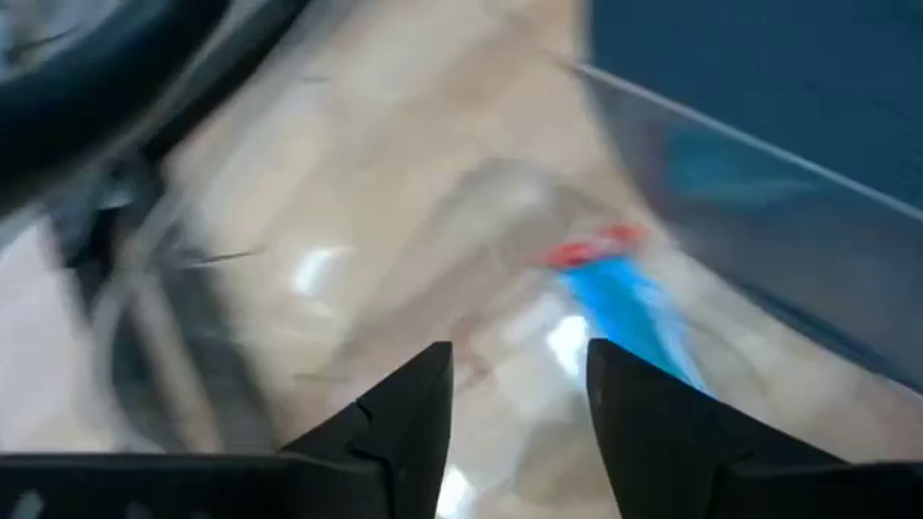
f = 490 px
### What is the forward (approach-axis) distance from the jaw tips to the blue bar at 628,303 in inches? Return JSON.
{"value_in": 3.4}

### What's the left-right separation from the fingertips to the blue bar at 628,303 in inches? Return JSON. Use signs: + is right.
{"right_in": 2.0}

